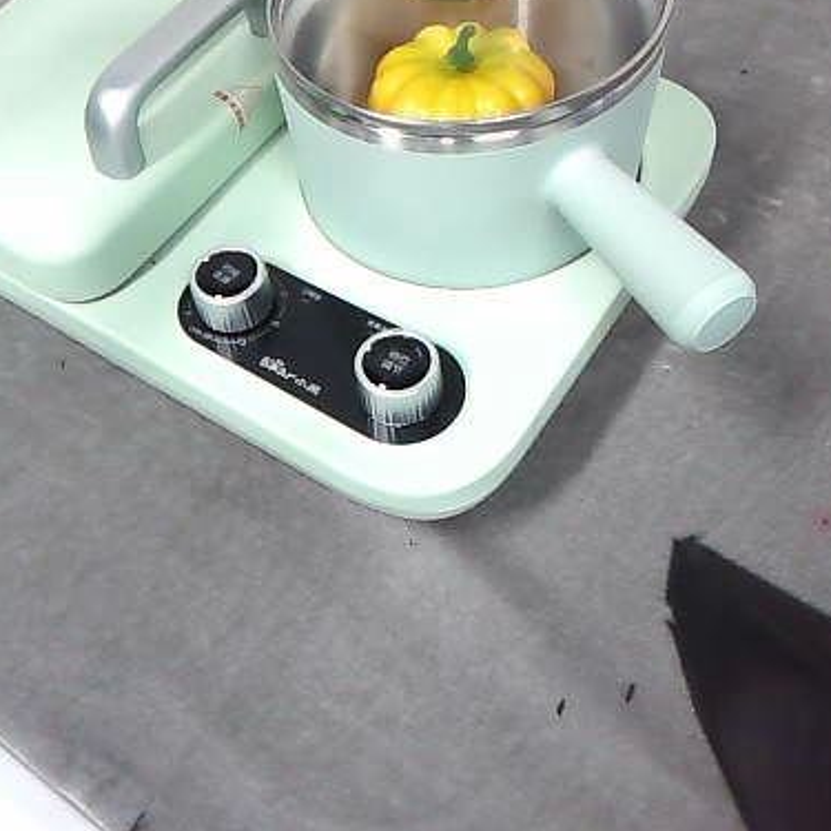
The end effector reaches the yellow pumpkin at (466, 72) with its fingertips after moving 6.4cm right, 2.3cm up and 33.1cm forward.
